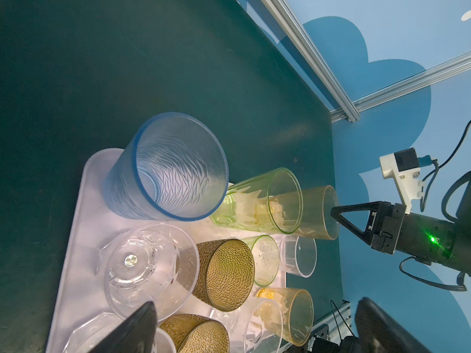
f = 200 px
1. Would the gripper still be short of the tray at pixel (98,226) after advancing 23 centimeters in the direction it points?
No
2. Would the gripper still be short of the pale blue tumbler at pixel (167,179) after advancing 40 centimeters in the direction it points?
No
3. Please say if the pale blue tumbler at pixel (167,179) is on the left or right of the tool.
Left
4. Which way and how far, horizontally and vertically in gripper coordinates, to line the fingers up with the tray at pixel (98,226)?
17.2 centimeters to the left / 3.9 centimeters down
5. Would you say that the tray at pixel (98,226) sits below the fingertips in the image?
No
